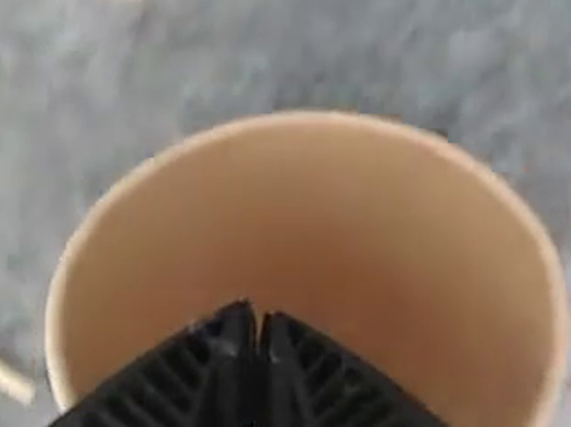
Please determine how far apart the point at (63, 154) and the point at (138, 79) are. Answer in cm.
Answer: 2.7 centimeters
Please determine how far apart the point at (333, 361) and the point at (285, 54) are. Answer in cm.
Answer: 7.0 centimeters
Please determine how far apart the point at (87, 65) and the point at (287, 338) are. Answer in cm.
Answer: 7.9 centimeters
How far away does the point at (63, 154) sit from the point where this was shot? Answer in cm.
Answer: 18.5 centimeters
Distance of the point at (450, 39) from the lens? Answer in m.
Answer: 0.158 meters
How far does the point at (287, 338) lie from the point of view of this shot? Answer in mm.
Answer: 126 millimeters
